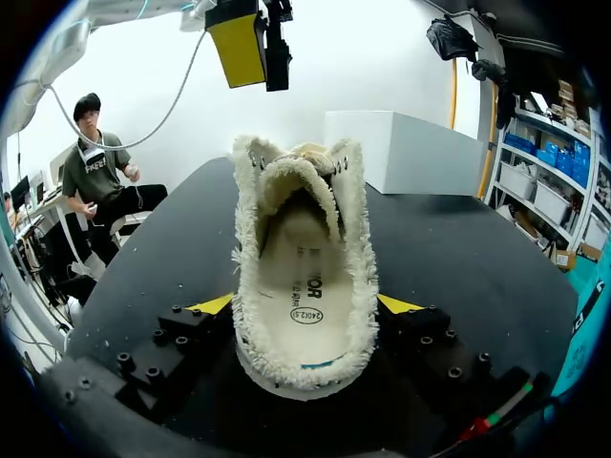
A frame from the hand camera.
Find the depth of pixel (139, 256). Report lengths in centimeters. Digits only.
16.1
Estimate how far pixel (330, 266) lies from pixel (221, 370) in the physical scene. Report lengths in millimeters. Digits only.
97
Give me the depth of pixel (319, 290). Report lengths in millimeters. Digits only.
115
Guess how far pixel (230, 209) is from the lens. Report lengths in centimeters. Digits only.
25.7
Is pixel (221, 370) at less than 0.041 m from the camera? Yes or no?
no
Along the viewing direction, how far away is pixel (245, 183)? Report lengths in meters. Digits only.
0.105
